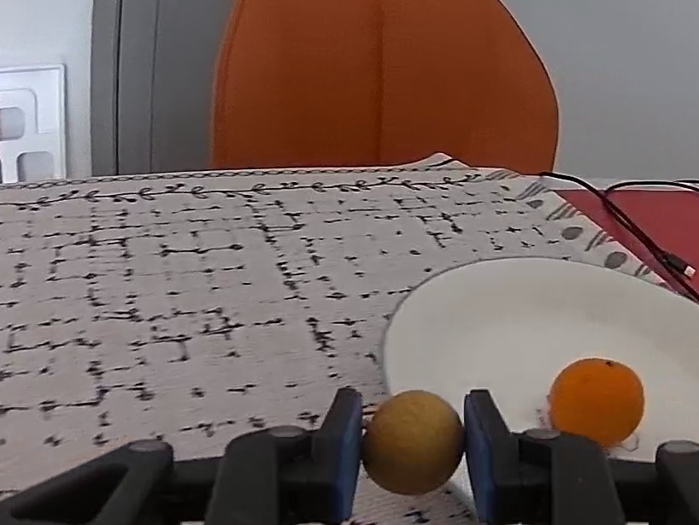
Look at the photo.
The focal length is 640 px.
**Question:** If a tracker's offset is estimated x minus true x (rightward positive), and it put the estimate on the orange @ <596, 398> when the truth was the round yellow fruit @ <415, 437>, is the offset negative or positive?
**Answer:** positive

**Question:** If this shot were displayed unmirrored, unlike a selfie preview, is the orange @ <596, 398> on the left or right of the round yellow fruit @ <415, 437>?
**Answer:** right

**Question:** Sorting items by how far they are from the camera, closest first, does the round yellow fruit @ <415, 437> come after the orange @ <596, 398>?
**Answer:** no

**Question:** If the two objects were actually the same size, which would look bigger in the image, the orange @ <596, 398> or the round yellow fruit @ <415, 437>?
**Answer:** the round yellow fruit

